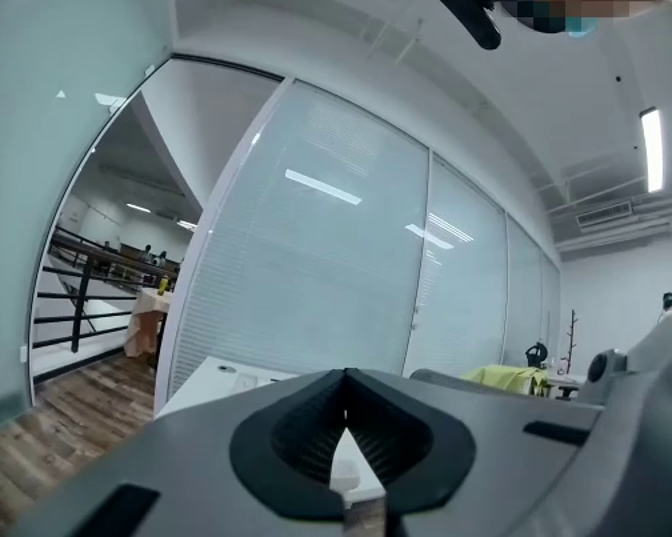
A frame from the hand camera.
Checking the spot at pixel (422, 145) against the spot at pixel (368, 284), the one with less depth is the spot at pixel (368, 284).
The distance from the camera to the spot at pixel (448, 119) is 1.469 metres.
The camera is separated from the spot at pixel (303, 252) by 0.872 metres.
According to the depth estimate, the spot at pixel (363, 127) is 1.091 metres from the camera.
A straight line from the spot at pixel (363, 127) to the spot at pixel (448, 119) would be 1.091 metres long.
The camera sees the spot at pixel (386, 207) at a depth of 1.052 metres.
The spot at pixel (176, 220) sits 3.261 metres from the camera.
